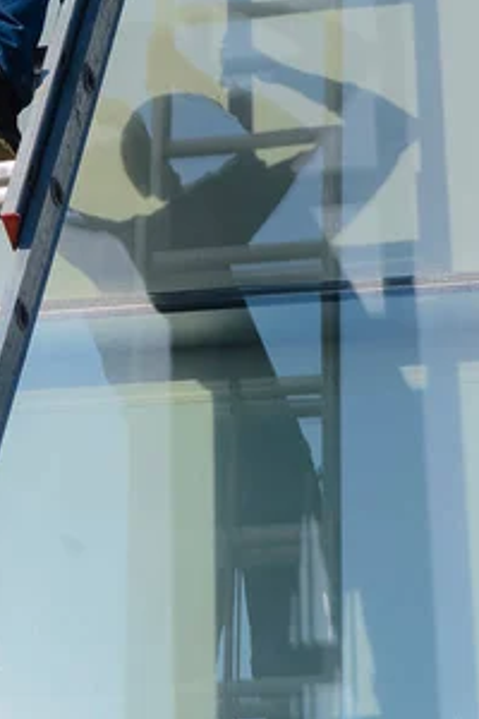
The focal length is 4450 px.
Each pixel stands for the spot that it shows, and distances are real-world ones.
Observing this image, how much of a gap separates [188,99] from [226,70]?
0.41 ft

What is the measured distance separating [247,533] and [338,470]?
0.25 meters

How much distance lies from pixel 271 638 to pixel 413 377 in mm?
847

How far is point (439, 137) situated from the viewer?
31.5 feet

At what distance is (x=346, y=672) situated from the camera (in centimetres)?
825

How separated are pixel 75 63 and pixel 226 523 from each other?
1.24m

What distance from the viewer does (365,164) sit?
31.4 ft

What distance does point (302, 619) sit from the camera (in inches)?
330

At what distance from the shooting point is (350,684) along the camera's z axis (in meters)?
8.23

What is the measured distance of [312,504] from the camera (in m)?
8.65

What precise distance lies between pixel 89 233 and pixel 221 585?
4.25ft

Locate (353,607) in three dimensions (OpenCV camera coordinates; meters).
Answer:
(0.21, 0.46, 8.38)

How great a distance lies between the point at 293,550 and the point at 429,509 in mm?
279

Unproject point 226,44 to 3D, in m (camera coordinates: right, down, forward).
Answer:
(-0.03, -0.71, 10.07)

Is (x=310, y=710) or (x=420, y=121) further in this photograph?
(x=420, y=121)

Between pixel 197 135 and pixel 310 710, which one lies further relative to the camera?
pixel 197 135

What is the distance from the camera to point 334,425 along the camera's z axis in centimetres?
888

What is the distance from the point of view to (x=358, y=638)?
27.3 ft

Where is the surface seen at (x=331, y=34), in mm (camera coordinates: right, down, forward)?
(207, -729, 10003)

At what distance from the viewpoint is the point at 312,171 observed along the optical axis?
955 centimetres
